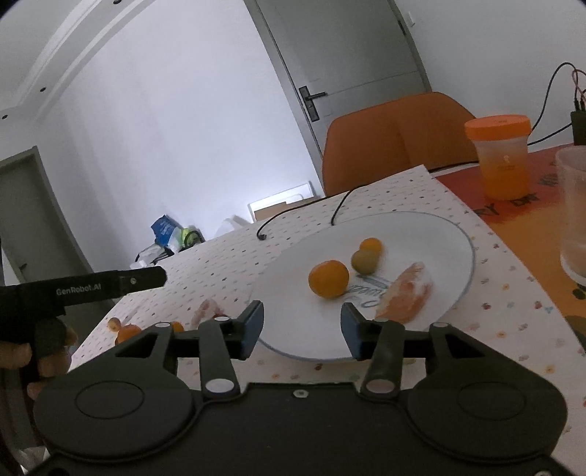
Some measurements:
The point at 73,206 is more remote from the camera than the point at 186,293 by 1.67 metres.
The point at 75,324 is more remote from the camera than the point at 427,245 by 1.67 metres.
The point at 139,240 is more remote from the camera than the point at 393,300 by 1.97 metres.
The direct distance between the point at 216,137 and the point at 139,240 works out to 1.22 metres.
